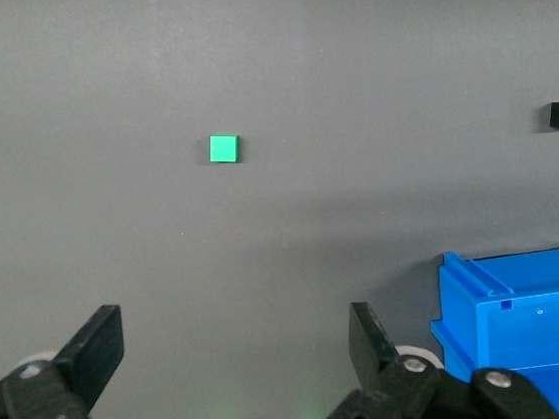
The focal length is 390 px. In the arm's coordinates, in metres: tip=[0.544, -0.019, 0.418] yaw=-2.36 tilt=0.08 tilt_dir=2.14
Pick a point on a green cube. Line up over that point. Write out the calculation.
Green cube: pixel (223, 148)
Spot straight below the gripper: (259, 177)
Gap right in the picture ~ -0.048 m
Gap up in the picture ~ 0.045 m
Picture right, in the arm's axes = (cos(yaw), sin(yaw)) = (cos(-2.36), sin(-2.36)) = (-0.710, -0.704)
Picture up, in the arm's axes = (-sin(yaw), cos(yaw)) = (0.704, -0.710)
Move = gap right * picture right + gap up * picture up = -0.048 * (-0.710, -0.704) + 0.045 * (0.704, -0.710) = (0.066, 0.002) m
Target = tip + move = (0.544, -0.019) + (0.066, 0.002) = (0.610, -0.017) m
Distance to move = sqrt(0.066**2 + 0.002**2) = 0.066 m
Lined up to begin with (within 0.02 m)? 0.066 >= 0.02, so no
